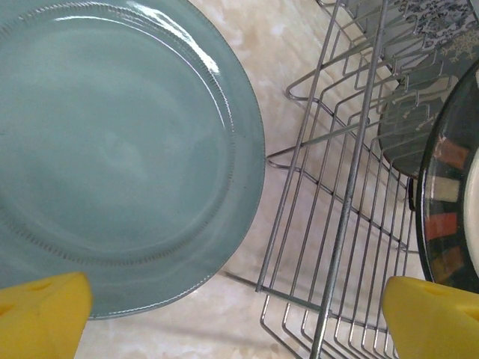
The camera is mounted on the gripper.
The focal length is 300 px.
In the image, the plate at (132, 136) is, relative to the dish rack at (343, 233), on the left.
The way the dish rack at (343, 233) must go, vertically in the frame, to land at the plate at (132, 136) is up.
